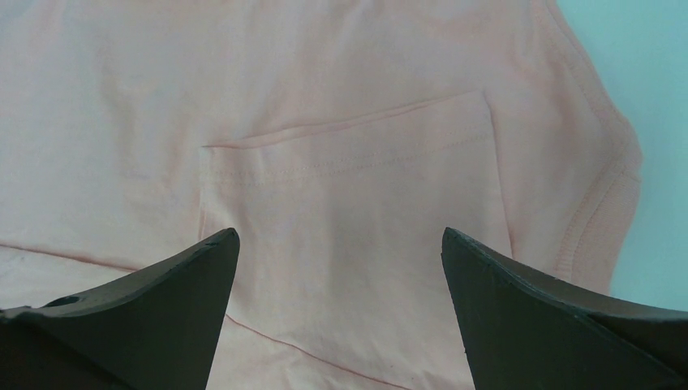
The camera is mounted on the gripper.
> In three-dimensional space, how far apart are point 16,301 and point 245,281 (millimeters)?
About 181 millimeters
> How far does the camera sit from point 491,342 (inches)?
About 4.0 inches
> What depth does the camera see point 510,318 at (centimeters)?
About 8.9 centimeters
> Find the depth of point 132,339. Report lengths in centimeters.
About 7.5 centimeters
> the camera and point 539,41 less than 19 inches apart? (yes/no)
Yes
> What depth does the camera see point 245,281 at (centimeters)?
About 22.8 centimeters
